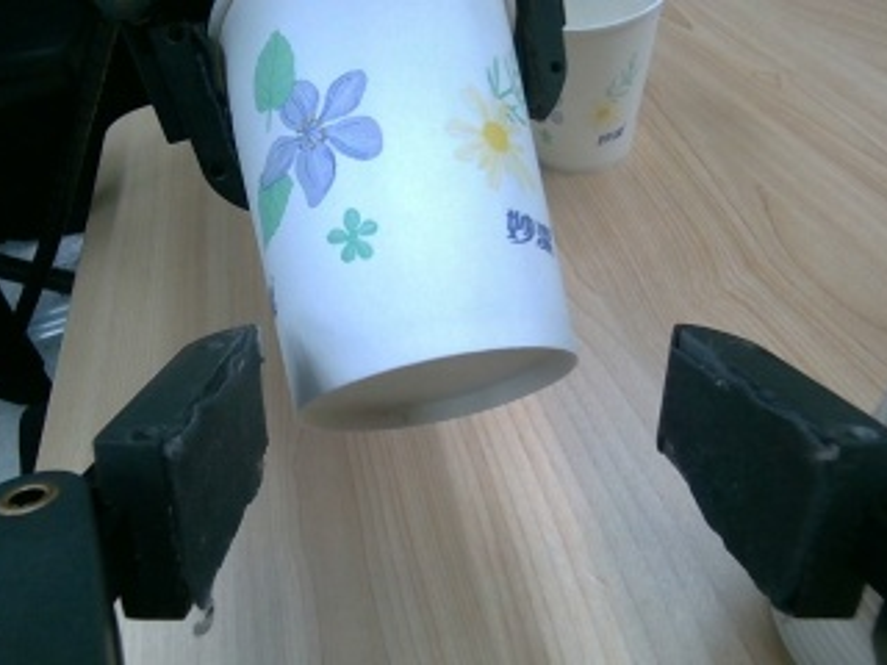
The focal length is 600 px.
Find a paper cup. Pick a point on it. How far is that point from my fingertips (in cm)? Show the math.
Where the fingertips would meet: pixel (462, 378), depth ~ 11.2 cm
Paper cup: pixel (381, 123), depth ~ 9.8 cm
Forward = object depth - fingertip depth = 9.8 - 11.2 = -1.4 cm
Right of the fingertips ~ -1.4 cm
Down from the fingertips ~ -4.2 cm
Distance = sqrt(forward**2 + right**2 + down**2) = sqrt((-1.4)**2 + (-1.4)**2 + (-4.2)**2) = 4.6 cm
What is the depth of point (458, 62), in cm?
10.4
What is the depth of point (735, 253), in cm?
26.0
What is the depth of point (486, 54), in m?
0.109
